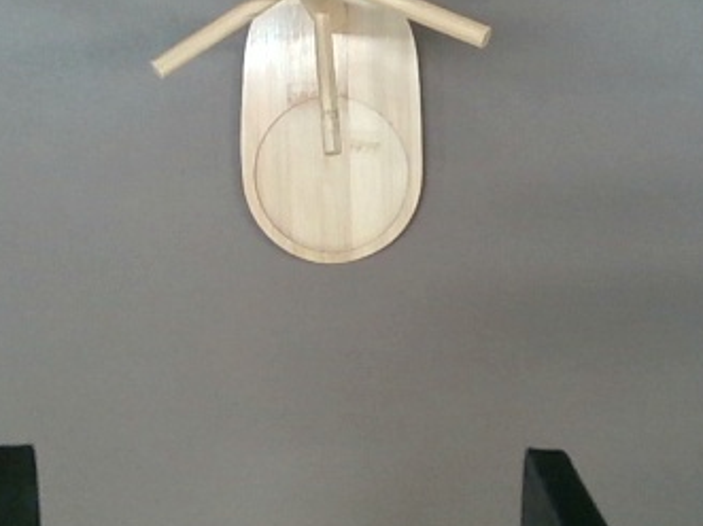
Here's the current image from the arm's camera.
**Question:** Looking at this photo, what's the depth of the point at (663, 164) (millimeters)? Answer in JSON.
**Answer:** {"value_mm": 630}

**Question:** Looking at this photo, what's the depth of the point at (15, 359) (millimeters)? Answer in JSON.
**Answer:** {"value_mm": 667}

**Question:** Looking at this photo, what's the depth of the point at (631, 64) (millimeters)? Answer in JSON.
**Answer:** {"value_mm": 615}

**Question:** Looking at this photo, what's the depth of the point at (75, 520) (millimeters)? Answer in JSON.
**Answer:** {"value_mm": 693}

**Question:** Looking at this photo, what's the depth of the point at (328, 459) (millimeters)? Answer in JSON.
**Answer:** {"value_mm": 680}

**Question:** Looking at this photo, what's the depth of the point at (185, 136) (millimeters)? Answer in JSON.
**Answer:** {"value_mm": 630}

